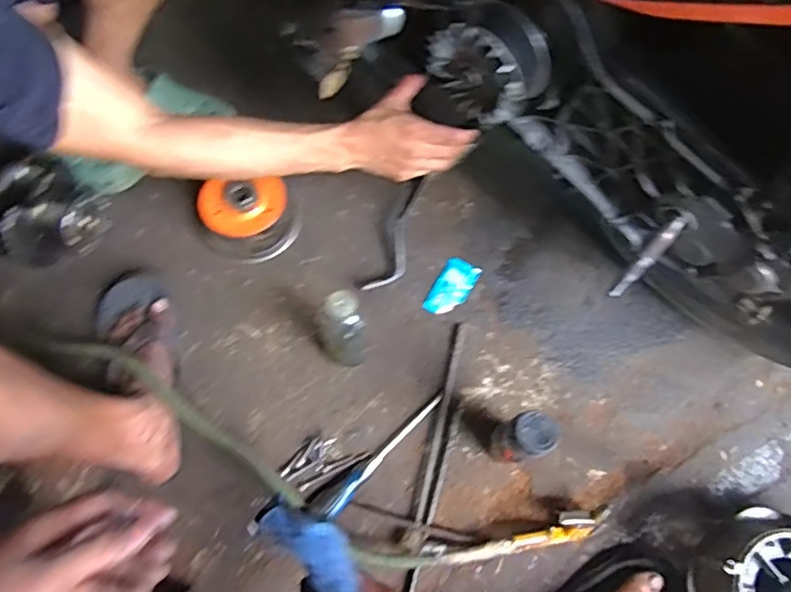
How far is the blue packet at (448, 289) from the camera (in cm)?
86.7
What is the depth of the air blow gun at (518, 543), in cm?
73.4
